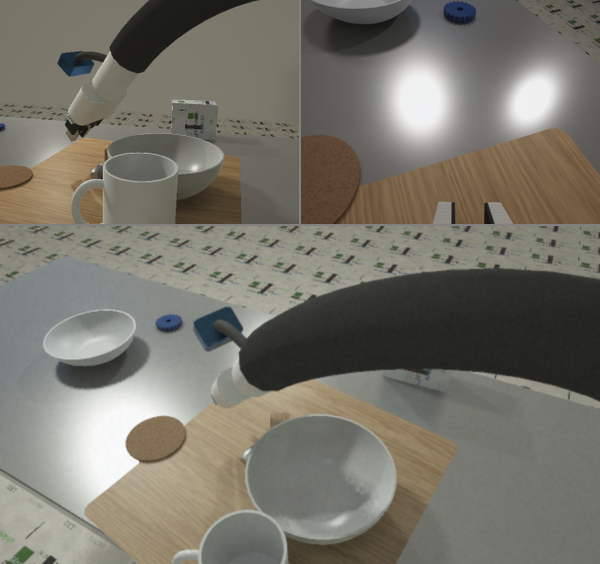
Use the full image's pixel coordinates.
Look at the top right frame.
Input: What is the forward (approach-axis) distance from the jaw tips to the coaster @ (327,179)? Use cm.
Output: The remaining forward travel before the fingers are even with the coaster @ (327,179) is 5.7 cm.
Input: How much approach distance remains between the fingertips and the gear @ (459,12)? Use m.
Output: Projected onto the approach axis, the distance from the fingertips to the gear @ (459,12) comes to 0.247 m.
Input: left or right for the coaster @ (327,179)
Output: To grasp the coaster @ (327,179), the jaws have to slide left.
